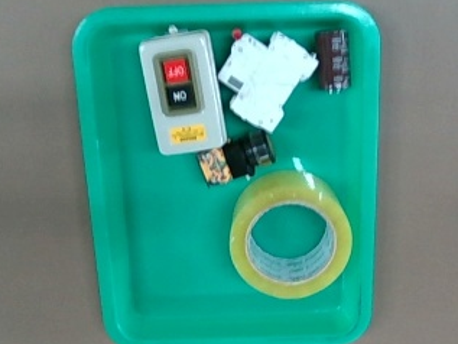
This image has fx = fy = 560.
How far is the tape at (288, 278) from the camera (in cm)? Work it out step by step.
Physical span ≈ 11.8 cm
Edge pixels: (291, 171), (291, 298)
Span in the image = 298 - 171 = 127 px
Depth = focal length · physical span / span in the image = 560 · 11.8 / 127 = 52.0 cm
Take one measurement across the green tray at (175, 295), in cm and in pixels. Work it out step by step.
Physical span ≈ 26.2 cm
Edge pixels: (87, 181), (376, 172)
Span in the image = √((376 - 87)² + (181 - 172)²) = 289 px
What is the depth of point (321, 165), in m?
0.534
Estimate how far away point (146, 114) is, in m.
0.517
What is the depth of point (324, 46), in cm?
48.0
